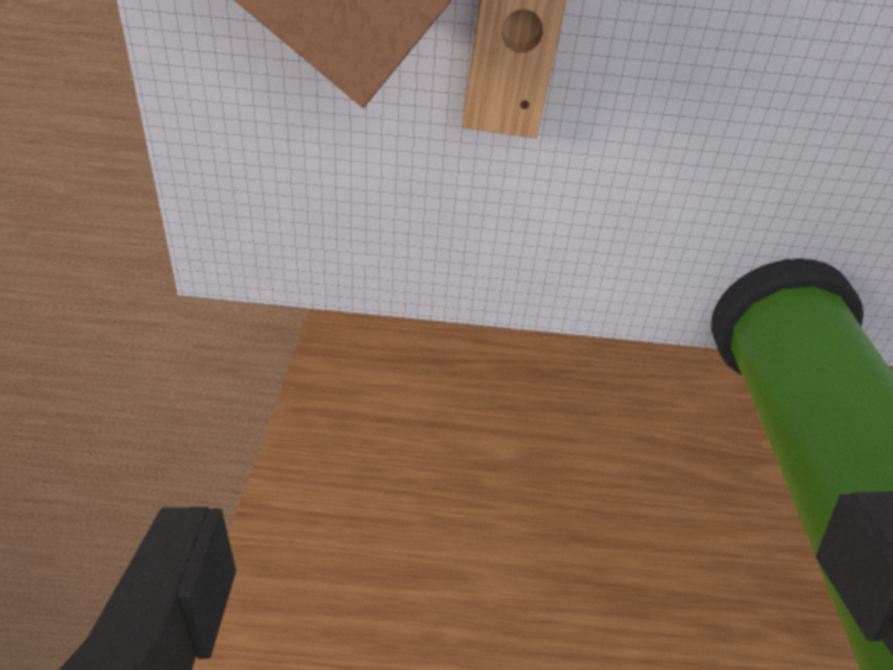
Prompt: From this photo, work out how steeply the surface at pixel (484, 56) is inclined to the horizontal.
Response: 0°

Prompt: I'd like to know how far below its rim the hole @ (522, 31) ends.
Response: 1.5 cm

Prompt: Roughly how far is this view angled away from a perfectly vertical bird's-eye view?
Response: 39°

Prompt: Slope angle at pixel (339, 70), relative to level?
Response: 0°

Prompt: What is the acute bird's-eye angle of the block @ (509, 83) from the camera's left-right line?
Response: 83°

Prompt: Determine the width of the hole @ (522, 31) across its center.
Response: 2.0 cm

